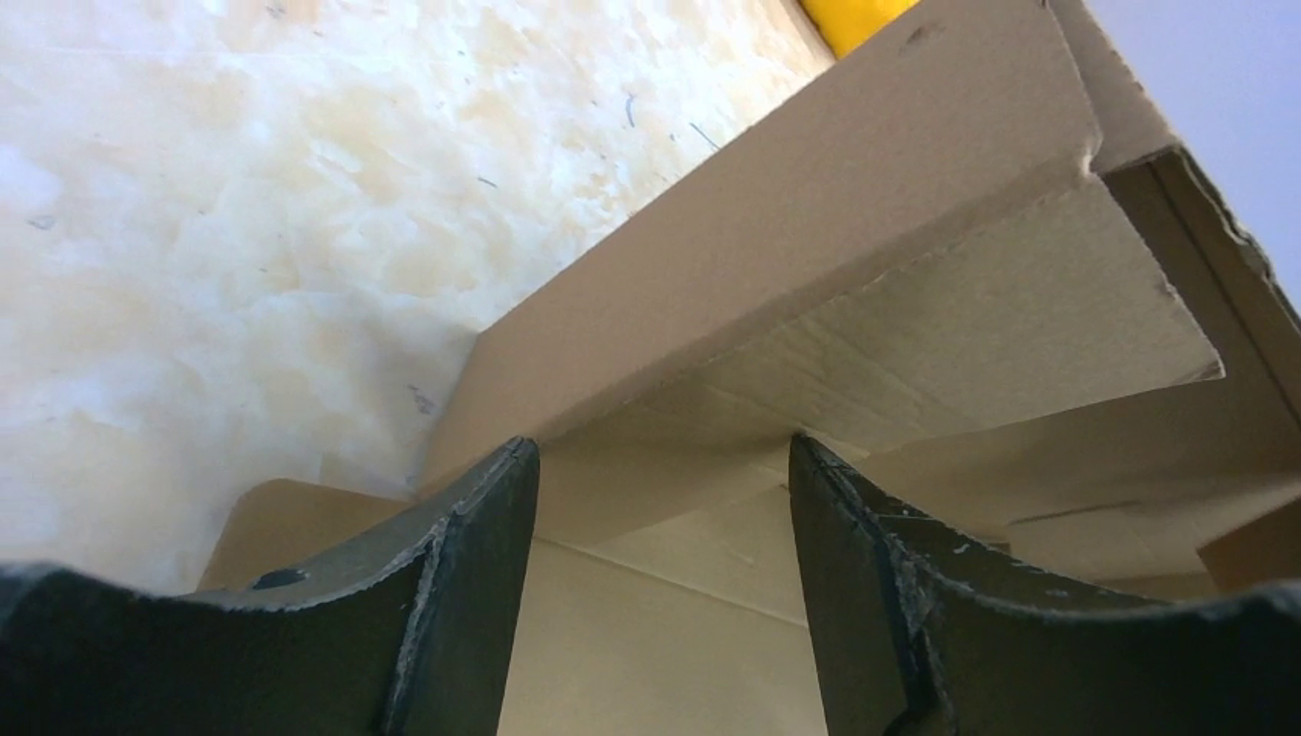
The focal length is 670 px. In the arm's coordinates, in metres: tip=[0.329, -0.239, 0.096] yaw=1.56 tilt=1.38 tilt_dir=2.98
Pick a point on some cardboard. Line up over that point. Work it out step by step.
Cardboard: pixel (887, 287)
Where the gripper would land: (661, 454)
Offset right in the picture ≈ -0.007 m (as if seen from straight overhead; perspective puts the point's pixel right of the landing spot)
Offset up in the picture ≈ 0.008 m
Picture right, in the arm's axes = (cos(yaw), sin(yaw)) = (cos(1.56), sin(1.56)) = (0.011, 1.000)
Picture up, in the arm's axes = (-sin(yaw), cos(yaw)) = (-1.000, 0.011)
Move = offset right · picture right + offset up · picture up = -0.007 · (0.011, 1.000) + 0.008 · (-1.000, 0.011) = (-0.008, -0.007) m
New position = tip + move = (0.329, -0.239) + (-0.008, -0.007) = (0.321, -0.246) m
Length of the move = √((-0.008)² + (-0.007)²) = 0.011 m
Already lined up (within 0.02 m)? 0.011 < 0.02, so yes
